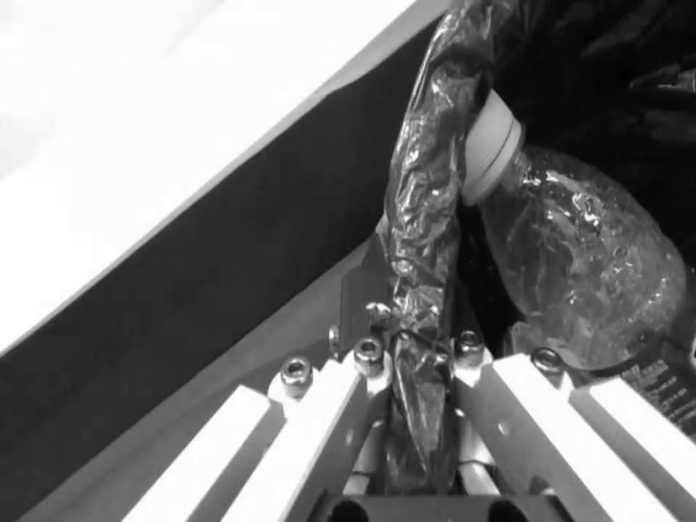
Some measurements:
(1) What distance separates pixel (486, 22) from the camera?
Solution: 11.1 cm.
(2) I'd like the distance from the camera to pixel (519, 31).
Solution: 12.0 cm.
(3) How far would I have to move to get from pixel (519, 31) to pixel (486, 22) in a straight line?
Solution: 1.7 cm.
